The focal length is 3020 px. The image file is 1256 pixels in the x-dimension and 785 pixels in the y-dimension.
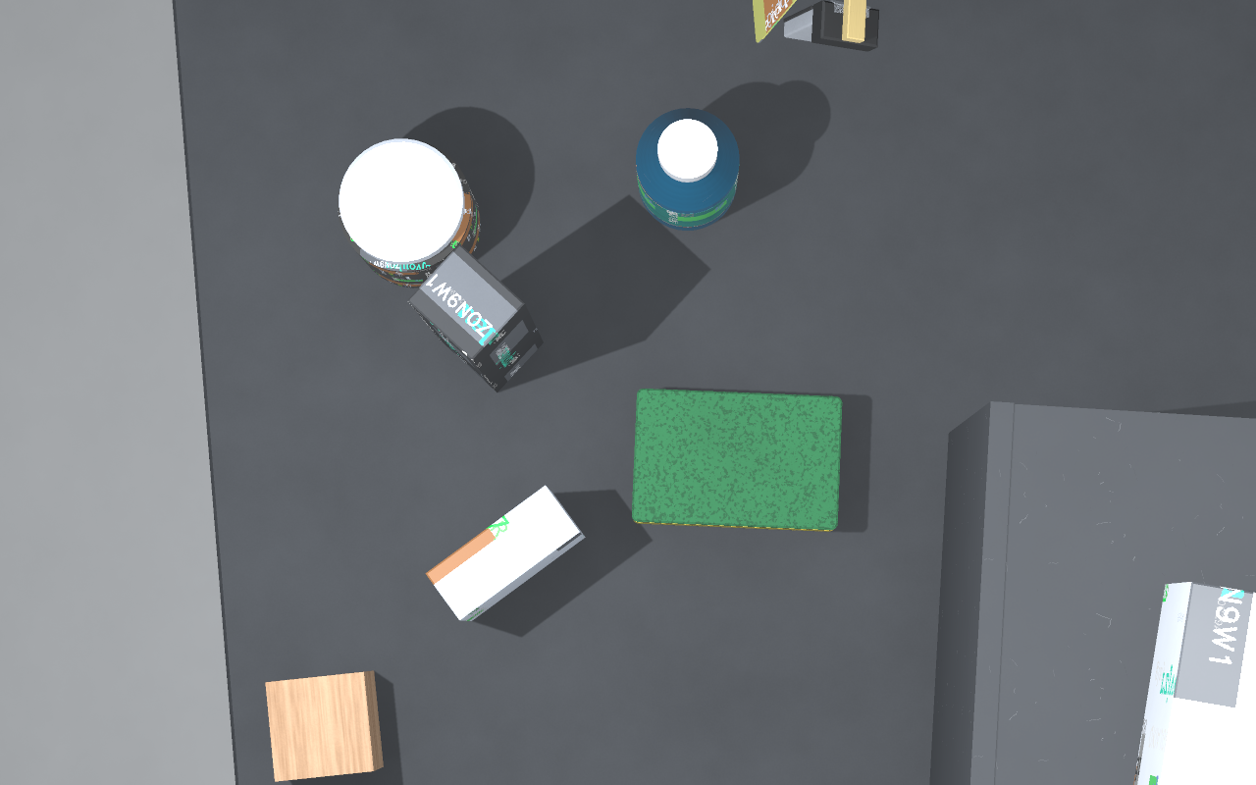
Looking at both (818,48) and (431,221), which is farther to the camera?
(818,48)

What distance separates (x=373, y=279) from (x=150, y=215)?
2.153ft

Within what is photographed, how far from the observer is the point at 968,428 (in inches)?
58.89

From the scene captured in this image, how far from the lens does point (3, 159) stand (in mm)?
2241

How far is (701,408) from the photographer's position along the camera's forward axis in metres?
1.581

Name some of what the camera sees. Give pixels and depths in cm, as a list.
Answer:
- cube (324,726): 155.1 cm

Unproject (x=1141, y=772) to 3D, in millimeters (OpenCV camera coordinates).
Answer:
(230, 170, 1356)

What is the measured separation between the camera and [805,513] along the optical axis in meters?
1.576

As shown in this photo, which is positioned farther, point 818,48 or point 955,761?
point 818,48

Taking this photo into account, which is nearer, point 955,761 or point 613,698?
point 955,761

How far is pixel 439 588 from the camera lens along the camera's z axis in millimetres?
1519

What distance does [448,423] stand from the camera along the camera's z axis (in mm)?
1614

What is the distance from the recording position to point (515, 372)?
5.289 ft

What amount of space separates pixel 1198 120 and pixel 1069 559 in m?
0.341

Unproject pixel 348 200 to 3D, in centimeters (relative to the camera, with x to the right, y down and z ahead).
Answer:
(-14.1, -9.7, 152.2)

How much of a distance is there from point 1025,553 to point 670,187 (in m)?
0.281

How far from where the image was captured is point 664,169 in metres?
1.515

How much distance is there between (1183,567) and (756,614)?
0.292 meters
